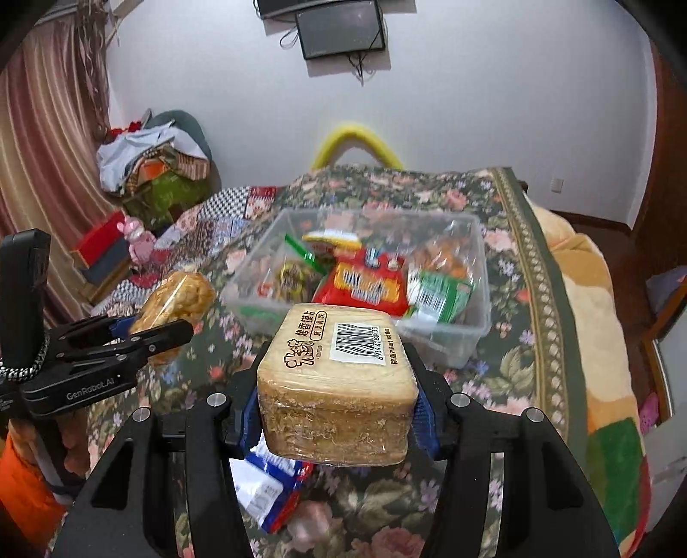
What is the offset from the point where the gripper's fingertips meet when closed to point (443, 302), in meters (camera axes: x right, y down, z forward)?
(0.087, -0.022, 0.076)

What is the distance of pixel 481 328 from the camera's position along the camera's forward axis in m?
0.176

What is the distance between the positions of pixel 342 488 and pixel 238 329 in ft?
0.774

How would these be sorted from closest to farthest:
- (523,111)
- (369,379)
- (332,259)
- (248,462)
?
(369,379) < (248,462) < (332,259) < (523,111)

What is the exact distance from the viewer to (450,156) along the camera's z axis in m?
1.211

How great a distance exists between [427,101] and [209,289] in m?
1.356

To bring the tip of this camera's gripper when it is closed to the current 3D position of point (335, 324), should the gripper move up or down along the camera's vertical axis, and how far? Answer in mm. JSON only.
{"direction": "up", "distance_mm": 19}

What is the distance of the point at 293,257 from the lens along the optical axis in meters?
0.318

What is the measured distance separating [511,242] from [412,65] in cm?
114.9

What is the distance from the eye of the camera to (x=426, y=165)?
1.285m

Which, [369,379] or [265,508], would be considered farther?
[265,508]

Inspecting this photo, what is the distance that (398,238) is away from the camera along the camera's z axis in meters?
0.325

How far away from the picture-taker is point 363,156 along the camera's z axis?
1.314 metres

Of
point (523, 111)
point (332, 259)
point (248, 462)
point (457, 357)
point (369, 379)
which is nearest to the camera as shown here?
point (369, 379)

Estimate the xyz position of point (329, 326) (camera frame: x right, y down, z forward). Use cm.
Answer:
(-0.3, 1.8, 11.6)

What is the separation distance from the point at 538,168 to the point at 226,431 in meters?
1.726

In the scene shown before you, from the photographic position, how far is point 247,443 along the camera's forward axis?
64 mm

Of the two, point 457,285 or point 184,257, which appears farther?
point 184,257

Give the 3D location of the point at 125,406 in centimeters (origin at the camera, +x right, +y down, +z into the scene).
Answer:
(-31.0, 17.8, 26.7)

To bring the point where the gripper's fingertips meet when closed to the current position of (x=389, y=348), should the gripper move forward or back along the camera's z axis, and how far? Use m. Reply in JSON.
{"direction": "back", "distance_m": 0.026}

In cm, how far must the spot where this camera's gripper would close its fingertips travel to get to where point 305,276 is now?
18.9

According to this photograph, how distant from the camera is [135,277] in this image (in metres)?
0.778

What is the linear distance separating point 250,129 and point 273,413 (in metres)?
1.603

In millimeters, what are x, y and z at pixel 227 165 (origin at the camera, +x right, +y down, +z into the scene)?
(-691, -764, 1470)

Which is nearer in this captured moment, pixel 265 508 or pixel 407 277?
pixel 265 508

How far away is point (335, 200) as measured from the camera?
470mm
